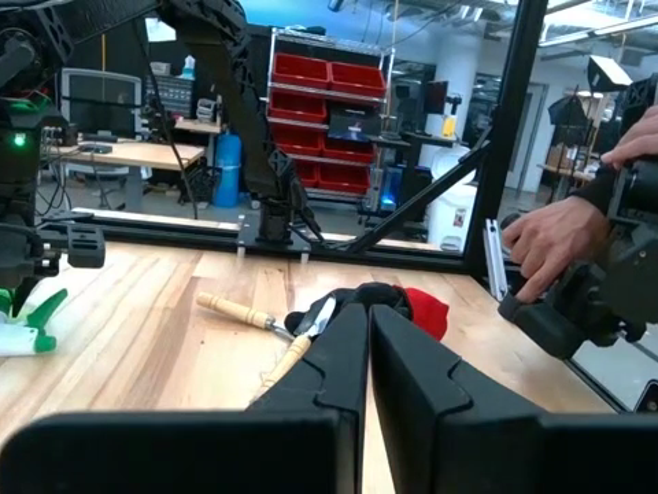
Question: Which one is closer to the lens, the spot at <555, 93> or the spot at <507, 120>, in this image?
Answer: spot at <507, 120>

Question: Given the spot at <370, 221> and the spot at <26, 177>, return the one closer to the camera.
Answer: spot at <26, 177>

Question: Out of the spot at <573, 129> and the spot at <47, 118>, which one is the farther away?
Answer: spot at <573, 129>

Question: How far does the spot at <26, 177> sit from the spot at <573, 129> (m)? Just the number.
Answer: 5.68

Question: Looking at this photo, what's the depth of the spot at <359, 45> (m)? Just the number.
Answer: 4.99

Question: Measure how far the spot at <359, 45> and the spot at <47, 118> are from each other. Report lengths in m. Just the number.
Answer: 5.12

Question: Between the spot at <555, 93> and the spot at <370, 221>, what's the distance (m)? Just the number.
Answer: 2.71

